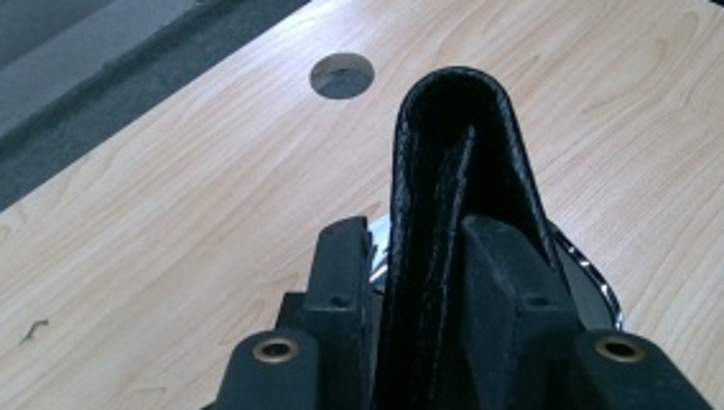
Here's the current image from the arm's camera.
<question>Which sits further from the lens, the spot at pixel (225,95) or the spot at pixel (187,327)? Format: JSON</question>
<answer>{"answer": "spot at pixel (225,95)"}</answer>
<question>How far away does the spot at pixel (98,304) sit from the point where this was shot? In cm, please. Format: JSON</question>
<answer>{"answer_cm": 33.7}</answer>
<question>Which sits further from the lens, the spot at pixel (564,138) or the spot at pixel (225,324)? Format: JSON</question>
<answer>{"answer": "spot at pixel (564,138)"}</answer>
<question>how far away is the spot at pixel (225,95) from the spot at pixel (98,304)
In cm, please. Format: JSON</question>
<answer>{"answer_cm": 18.0}</answer>
<question>Range to the spot at pixel (279,14)? In cm, please. Format: JSON</question>
<answer>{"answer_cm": 139.8}</answer>
<question>Estimate the camera's range to the spot at pixel (164,273). In cm, please. Format: JSON</question>
<answer>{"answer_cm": 34.5}</answer>
<question>Work out how far the spot at pixel (164,273) is from the spot at pixel (225,324). In cm, please. Format: JSON</question>
<answer>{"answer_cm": 5.6}</answer>
